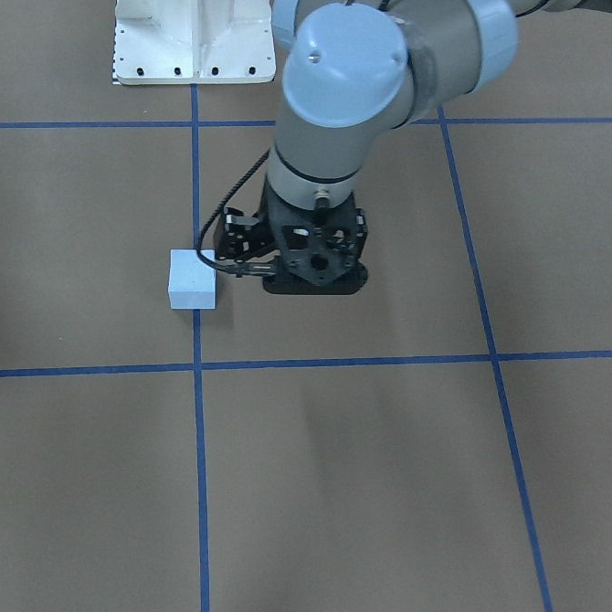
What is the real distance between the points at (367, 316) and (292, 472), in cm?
23.9
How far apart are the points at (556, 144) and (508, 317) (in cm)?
33.0
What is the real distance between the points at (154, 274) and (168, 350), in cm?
11.2
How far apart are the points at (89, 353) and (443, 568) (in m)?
0.514
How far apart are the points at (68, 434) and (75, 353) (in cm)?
10.8
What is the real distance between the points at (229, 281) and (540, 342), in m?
0.439
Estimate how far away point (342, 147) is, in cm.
44.7
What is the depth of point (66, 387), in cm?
81.3
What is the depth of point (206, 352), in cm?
84.0
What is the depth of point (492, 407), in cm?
83.3
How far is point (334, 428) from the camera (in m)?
0.811
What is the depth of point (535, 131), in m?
1.024
